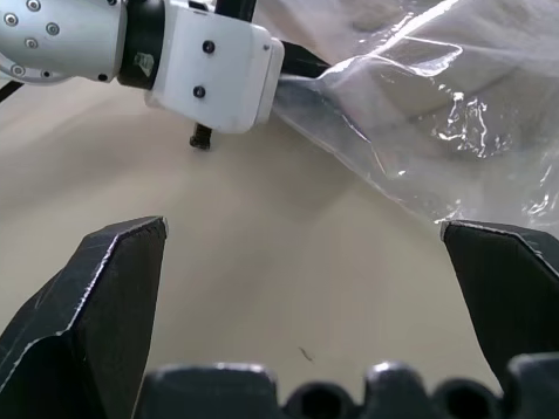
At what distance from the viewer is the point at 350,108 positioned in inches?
9.21

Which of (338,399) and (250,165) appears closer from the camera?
(338,399)

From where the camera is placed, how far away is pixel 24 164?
0.250 meters

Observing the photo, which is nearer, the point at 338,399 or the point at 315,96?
the point at 338,399

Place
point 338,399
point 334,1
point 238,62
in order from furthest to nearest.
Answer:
1. point 334,1
2. point 238,62
3. point 338,399

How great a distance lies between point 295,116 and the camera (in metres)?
0.245

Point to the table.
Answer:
(253, 279)

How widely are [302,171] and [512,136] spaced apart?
0.360 ft

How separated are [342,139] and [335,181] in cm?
2.3

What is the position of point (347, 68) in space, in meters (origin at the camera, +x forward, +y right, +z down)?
(0.237, 0.035, -0.073)

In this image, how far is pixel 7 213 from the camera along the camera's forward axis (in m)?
0.231

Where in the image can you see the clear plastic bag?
(465, 102)

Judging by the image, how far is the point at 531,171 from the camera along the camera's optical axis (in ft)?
0.751

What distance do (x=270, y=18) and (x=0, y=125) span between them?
0.573 feet

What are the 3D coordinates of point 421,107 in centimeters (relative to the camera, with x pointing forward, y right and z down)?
(22.3, 6.8, -5.0)

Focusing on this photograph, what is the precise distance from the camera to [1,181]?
243 millimetres

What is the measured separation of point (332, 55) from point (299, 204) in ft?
0.337

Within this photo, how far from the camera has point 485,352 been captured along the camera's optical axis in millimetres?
87

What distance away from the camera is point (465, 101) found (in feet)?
0.739
